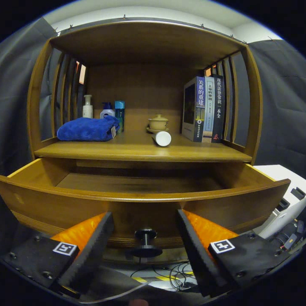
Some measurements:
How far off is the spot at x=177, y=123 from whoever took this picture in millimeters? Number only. 586
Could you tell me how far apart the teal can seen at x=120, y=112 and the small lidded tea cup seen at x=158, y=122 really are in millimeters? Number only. 166
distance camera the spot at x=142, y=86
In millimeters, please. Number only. 524
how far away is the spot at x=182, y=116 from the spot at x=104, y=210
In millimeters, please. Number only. 543
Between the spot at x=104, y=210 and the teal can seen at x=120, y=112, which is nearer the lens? spot at x=104, y=210
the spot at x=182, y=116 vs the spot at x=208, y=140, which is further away spot at x=182, y=116
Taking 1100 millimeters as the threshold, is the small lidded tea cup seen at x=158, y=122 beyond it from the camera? no
